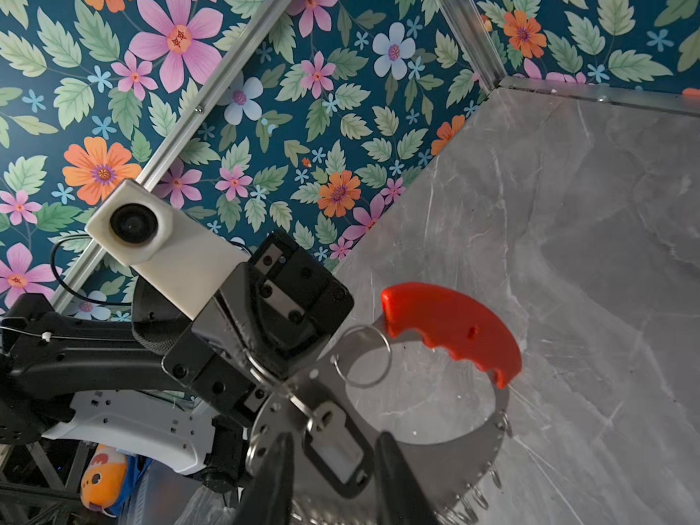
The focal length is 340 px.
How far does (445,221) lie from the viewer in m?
0.592

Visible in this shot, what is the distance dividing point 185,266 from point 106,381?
196mm

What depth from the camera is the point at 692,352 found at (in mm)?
318

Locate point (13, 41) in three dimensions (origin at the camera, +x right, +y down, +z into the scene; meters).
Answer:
(-0.489, -0.299, 0.454)

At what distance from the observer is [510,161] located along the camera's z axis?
56.3cm

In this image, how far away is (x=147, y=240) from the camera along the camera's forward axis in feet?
0.571

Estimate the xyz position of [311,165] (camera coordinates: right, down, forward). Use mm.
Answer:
(-80, -191, 698)

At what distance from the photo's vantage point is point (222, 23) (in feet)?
1.743

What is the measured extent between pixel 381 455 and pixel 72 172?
2.304ft

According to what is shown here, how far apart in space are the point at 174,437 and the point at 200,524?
29.7 cm

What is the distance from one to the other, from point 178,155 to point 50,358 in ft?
1.235

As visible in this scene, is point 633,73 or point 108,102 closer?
point 633,73

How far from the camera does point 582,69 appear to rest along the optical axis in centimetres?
54.3

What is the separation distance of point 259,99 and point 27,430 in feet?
1.787

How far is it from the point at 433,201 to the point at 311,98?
296mm

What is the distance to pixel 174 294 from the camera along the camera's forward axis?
0.640 ft

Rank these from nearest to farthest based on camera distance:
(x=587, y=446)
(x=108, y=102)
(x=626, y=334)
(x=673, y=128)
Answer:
1. (x=587, y=446)
2. (x=626, y=334)
3. (x=673, y=128)
4. (x=108, y=102)

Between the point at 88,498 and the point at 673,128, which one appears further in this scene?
the point at 88,498

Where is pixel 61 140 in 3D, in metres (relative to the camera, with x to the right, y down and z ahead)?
(-0.478, -0.190, 0.526)

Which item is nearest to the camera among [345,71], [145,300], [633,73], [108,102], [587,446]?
[145,300]

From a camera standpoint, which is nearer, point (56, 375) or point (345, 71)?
point (56, 375)

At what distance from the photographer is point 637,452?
0.310m

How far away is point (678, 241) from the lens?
14.37 inches
